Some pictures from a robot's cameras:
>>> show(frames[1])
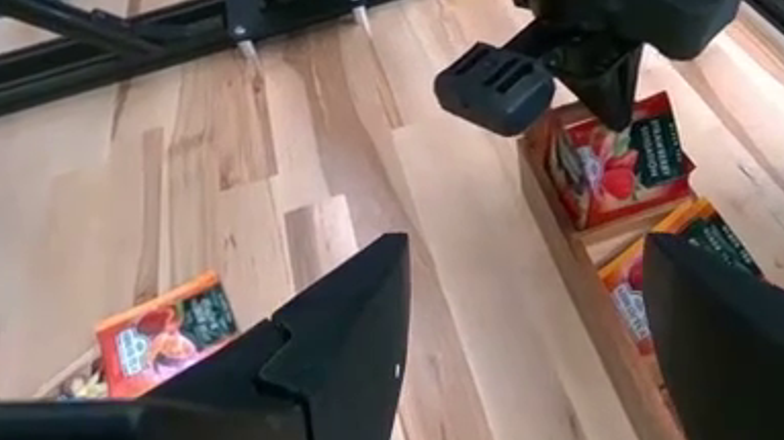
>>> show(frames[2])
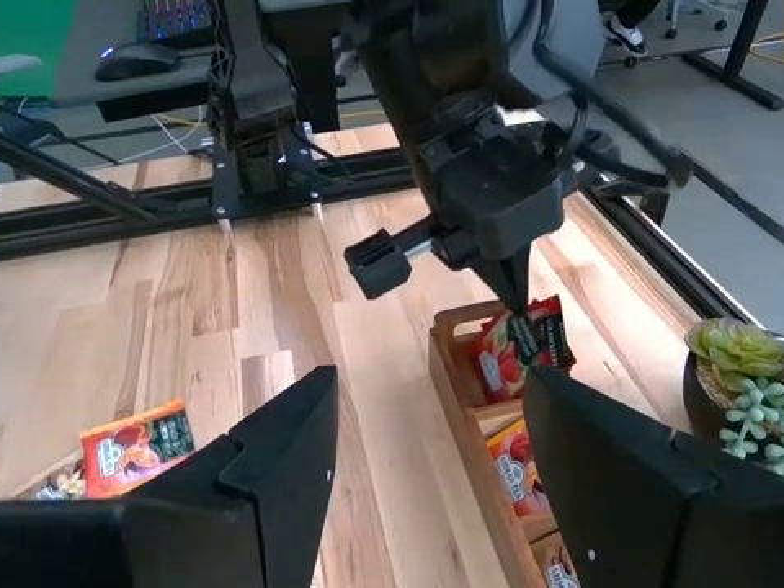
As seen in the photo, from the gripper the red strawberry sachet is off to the right.
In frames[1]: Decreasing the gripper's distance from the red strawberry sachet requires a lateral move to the right.
